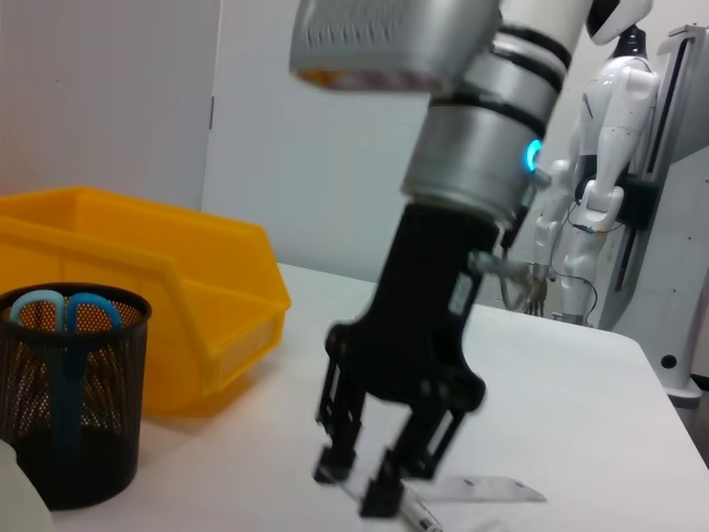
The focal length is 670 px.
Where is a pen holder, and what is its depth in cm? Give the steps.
Location: (72, 433)
Edges: (75, 283), (75, 508)
Span in pixels = 508 - 283 = 225 px
True span ≈ 13.0 cm
Distance = focal length × true span / span in pixels = 670 × 13.0 / 225 = 38.7 cm
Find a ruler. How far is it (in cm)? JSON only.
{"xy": [487, 489], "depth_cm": 45.6}
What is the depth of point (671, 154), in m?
1.976
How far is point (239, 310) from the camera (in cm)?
57.2
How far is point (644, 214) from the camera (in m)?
2.043
